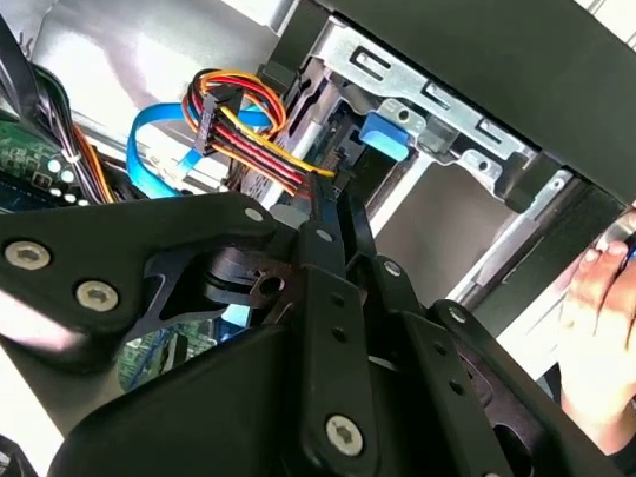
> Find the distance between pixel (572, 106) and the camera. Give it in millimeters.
143 mm.
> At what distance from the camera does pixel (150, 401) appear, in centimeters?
6.6 cm.
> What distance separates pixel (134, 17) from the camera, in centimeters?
26.7 cm.
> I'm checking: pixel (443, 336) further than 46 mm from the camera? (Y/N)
Y.
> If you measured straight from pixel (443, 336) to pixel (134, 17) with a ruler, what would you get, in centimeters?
26.0 cm.
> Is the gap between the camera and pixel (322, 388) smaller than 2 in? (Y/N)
N.
